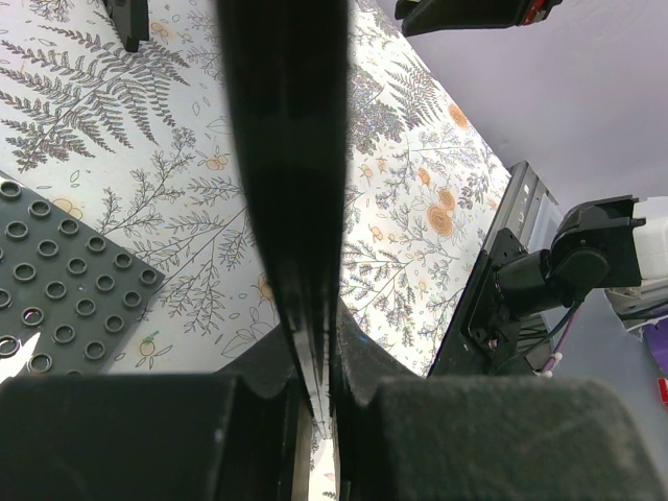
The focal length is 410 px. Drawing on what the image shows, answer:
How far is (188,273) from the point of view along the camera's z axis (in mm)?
259

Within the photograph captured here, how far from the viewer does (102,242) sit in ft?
0.74

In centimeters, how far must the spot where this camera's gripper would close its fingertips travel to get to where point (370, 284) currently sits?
20.5

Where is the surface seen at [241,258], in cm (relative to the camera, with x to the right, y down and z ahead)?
(-5.9, 0.3, 28.7)

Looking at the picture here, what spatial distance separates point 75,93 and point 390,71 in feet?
1.24

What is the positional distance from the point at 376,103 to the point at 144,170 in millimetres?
290

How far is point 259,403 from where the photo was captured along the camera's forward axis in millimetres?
47

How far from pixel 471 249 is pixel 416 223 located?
3.47 inches

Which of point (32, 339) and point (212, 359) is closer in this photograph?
point (32, 339)

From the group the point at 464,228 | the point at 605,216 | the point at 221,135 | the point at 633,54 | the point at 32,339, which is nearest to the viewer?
the point at 32,339

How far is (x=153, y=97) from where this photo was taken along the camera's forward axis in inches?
11.55

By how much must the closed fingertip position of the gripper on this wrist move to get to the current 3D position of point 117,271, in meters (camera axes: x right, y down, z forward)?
(-0.114, -0.008, 0.076)

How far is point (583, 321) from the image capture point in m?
0.58

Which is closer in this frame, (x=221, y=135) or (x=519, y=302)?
(x=221, y=135)

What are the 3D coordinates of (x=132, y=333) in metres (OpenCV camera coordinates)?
(-0.108, 0.044, 0.227)

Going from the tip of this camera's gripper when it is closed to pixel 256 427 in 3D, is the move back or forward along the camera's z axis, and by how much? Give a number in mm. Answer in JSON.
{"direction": "back", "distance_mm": 102}

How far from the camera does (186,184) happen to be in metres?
0.28

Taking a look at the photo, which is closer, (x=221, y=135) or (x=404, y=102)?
(x=221, y=135)

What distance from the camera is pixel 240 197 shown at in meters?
0.31

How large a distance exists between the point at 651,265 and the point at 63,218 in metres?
0.44

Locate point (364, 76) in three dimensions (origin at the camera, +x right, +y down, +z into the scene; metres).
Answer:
(0.046, -0.207, 0.476)

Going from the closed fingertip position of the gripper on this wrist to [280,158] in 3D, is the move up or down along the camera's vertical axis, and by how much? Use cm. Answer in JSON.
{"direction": "up", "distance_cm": 2.8}

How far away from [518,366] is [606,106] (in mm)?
392

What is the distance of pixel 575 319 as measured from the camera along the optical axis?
1.849 ft

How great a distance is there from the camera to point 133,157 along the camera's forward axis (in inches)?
10.52

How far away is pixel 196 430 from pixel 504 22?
338mm

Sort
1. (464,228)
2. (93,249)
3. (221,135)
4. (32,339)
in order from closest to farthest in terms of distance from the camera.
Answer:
(32,339), (93,249), (221,135), (464,228)
